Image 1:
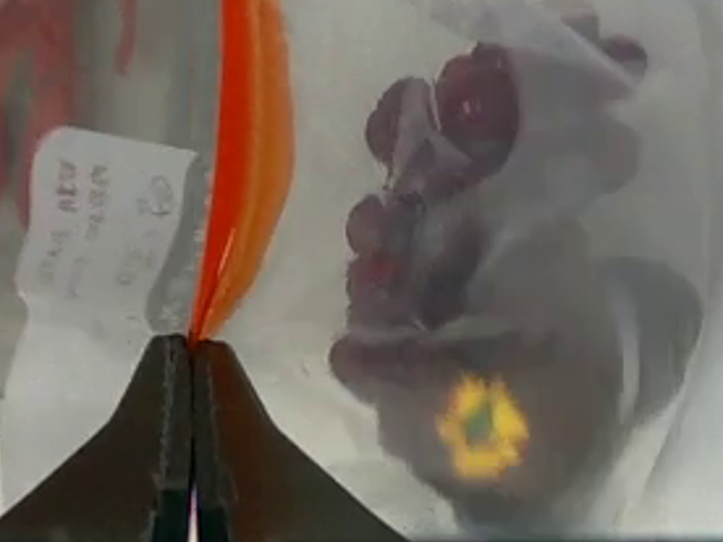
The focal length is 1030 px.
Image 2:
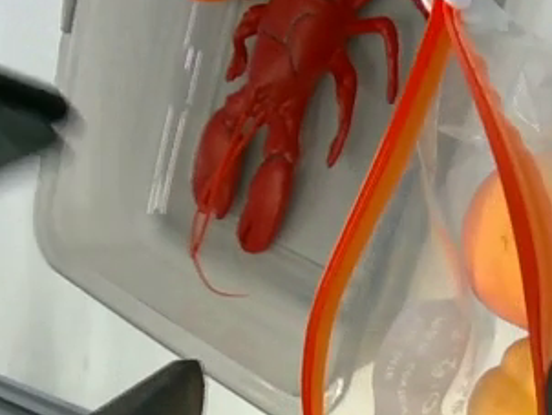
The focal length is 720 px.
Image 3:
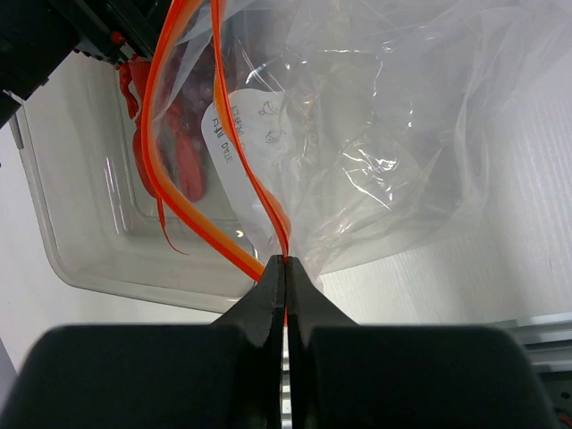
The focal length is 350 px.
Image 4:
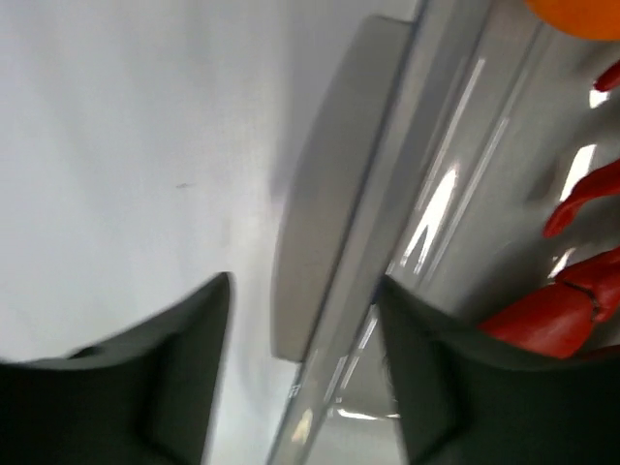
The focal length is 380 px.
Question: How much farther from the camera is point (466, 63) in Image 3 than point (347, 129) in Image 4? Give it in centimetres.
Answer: 11.2cm

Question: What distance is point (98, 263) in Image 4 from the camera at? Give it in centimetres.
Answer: 21.9cm

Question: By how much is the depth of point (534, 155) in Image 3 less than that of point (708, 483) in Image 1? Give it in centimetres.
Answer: 11.1cm

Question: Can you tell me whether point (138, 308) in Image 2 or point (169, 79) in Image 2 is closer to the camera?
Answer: point (138, 308) in Image 2

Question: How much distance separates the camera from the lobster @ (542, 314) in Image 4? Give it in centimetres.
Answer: 17.4cm

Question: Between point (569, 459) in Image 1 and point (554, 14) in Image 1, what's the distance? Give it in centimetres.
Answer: 16.5cm

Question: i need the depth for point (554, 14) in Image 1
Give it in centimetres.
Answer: 40.1cm

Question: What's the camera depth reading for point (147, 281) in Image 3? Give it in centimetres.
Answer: 37.5cm

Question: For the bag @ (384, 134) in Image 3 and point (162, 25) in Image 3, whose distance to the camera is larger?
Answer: the bag @ (384, 134) in Image 3

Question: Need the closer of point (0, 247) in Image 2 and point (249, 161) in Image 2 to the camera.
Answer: point (249, 161) in Image 2

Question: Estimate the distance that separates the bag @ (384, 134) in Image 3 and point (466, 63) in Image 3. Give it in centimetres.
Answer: 8.4cm

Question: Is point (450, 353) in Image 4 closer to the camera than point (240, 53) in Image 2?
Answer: yes

